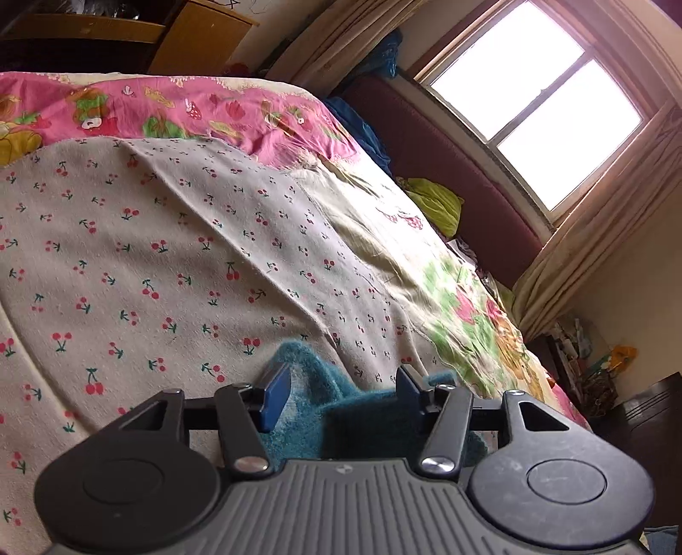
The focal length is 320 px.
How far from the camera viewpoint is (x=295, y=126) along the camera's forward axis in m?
0.722

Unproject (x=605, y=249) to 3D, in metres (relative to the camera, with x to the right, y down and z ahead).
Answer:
(1.607, -0.295, 1.456)

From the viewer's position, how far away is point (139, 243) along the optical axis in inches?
8.46

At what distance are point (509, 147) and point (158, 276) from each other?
2278mm

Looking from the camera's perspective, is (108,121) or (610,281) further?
(610,281)

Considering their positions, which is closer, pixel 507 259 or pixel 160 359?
pixel 160 359

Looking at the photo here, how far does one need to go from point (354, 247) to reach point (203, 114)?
1.195 ft

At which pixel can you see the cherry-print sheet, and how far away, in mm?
[179,256], 236 mm

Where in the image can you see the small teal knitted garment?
[362,423]

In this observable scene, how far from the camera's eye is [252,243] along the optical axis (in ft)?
0.983

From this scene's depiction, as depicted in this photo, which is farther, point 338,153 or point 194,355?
point 338,153

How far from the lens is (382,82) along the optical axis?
5.555ft

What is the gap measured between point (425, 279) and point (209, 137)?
501 mm

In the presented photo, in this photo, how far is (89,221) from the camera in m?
0.191

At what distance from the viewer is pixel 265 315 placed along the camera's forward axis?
0.866 ft

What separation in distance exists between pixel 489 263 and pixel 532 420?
6.455 ft

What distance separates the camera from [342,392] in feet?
0.812

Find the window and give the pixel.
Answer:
(537, 111)

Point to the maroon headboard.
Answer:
(460, 184)

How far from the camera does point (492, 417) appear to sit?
92mm

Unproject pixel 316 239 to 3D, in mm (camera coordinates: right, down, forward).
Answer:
(-33, -66, 363)
